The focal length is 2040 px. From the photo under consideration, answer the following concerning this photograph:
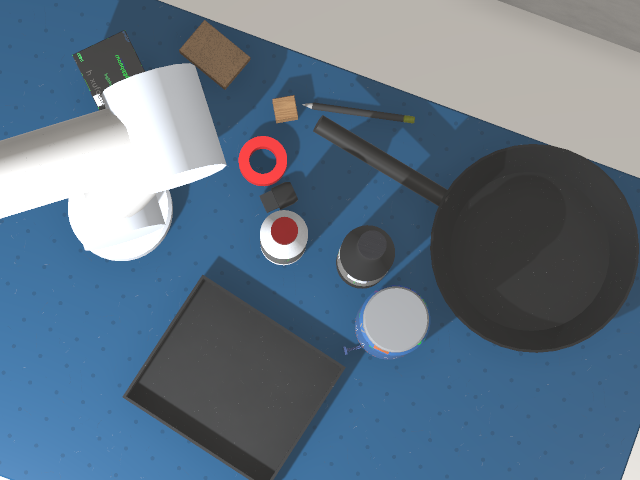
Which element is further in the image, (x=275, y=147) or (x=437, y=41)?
(x=437, y=41)

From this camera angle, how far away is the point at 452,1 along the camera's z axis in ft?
10.646

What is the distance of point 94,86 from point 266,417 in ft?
1.435

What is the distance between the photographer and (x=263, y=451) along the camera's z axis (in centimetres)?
234.4

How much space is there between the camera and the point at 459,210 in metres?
2.373

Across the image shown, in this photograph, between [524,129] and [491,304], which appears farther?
[524,129]

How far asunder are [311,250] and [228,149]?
153 millimetres

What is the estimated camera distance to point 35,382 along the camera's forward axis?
2.347 m

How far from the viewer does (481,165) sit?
2.347 m

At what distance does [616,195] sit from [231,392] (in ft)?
1.633

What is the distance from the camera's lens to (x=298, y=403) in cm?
235.0

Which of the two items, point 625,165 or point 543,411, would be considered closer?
point 543,411

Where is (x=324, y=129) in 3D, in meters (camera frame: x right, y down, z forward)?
(0.005, -0.125, 2.310)

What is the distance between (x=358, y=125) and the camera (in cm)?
238.6

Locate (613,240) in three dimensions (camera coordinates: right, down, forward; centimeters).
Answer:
(34.1, 0.1, 237.0)

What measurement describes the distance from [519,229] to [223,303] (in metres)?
0.355

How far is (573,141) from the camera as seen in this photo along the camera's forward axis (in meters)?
3.229
